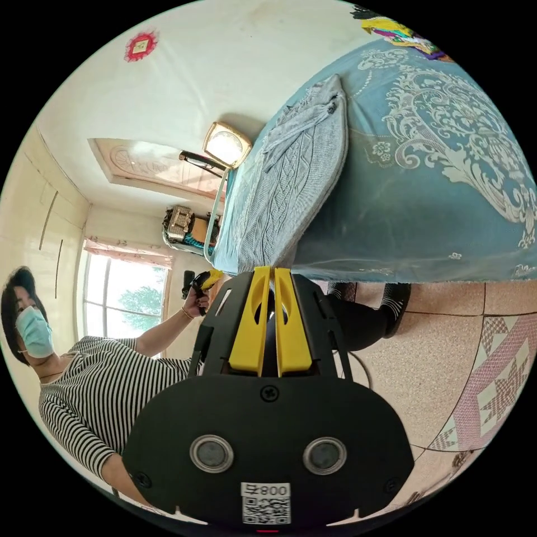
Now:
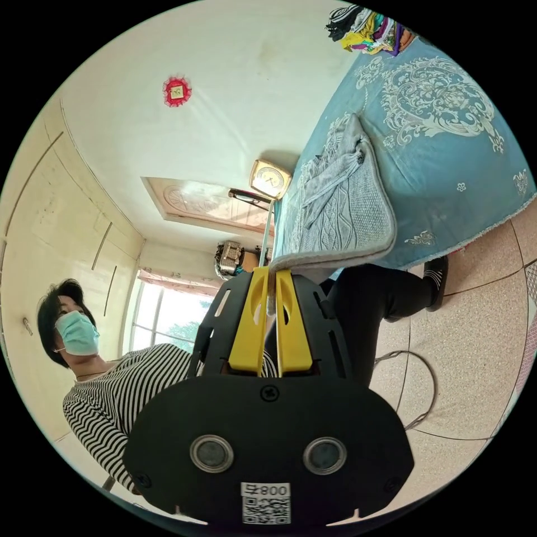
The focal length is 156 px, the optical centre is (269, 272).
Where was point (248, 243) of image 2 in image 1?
[199, 209]
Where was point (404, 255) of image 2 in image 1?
[356, 275]
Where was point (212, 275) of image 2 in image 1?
[159, 242]
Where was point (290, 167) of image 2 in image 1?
[251, 136]
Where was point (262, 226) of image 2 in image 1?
[214, 193]
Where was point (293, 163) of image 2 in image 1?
[256, 132]
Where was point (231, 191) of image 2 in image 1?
[182, 153]
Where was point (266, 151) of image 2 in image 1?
[227, 113]
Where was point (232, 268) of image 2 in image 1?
[181, 236]
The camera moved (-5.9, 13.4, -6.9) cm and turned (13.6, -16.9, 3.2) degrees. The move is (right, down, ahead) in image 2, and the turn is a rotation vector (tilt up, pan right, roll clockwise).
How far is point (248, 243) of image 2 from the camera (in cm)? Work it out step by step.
Match in image 1: (199, 209)
Lens distortion: too large to triangulate
Depth: about 271.3 cm
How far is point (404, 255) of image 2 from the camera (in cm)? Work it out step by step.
Match in image 1: (356, 275)
Lens distortion: too large to triangulate
Depth: about 38.8 cm
